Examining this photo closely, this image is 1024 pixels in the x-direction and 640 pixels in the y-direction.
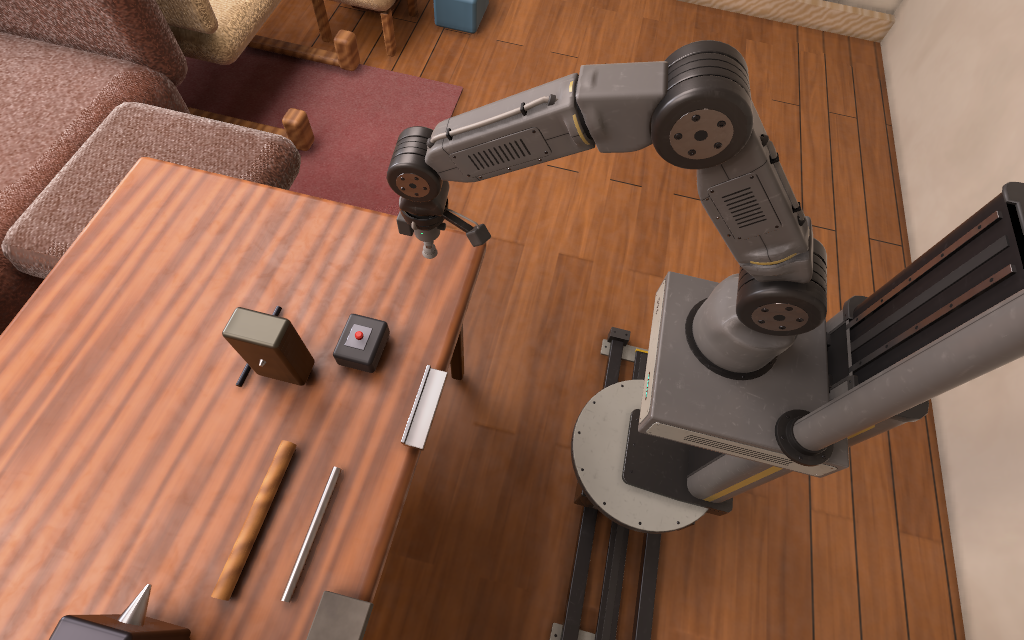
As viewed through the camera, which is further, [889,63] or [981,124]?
[889,63]

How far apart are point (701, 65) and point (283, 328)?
29.07 inches

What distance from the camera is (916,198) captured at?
7.625ft

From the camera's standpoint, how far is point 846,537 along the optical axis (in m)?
1.713

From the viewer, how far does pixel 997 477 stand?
1.623 metres

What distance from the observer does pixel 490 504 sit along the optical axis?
66.43 inches

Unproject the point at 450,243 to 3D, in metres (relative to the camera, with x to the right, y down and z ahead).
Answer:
(-0.141, -0.175, 1.241)

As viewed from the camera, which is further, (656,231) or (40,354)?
(656,231)

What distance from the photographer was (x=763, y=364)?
87.5cm

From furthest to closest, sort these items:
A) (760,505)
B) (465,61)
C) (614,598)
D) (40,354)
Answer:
(465,61), (760,505), (614,598), (40,354)

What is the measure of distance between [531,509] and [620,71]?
4.615 feet

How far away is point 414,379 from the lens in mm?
1080

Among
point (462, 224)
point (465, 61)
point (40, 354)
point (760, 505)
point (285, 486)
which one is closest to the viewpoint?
point (462, 224)

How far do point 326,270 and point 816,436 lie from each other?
3.202 feet

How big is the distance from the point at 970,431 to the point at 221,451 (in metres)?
2.161

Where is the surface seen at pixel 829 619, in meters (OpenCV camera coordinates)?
(0.935, 0.882, 1.599)

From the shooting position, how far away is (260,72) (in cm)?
250.4

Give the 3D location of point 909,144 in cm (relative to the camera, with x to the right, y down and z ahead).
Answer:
(180.8, -79.8, 246.8)

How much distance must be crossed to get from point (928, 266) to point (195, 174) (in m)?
1.451

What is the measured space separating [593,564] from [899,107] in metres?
2.595

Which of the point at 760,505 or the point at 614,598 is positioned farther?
the point at 760,505

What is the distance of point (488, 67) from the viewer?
2650mm

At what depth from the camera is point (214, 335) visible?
1.096 m
